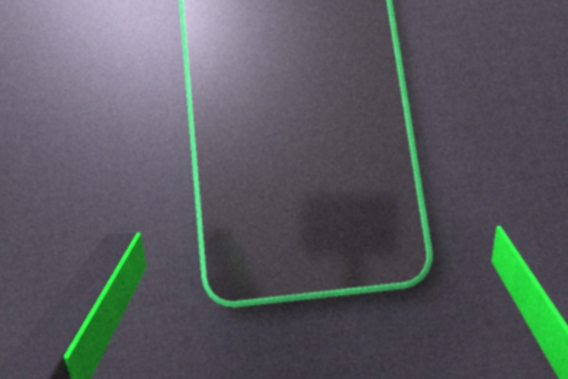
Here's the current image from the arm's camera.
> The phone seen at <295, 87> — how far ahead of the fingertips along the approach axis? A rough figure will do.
60 mm
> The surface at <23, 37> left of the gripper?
Yes
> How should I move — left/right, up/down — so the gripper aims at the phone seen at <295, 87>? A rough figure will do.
7 mm to the left and 23 mm up
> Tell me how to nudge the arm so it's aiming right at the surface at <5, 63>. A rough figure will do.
120 mm to the left and 27 mm up
